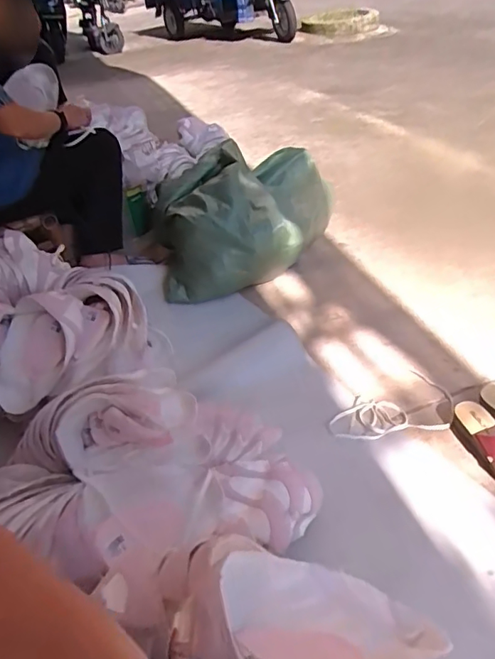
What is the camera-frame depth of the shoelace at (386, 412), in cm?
104.9
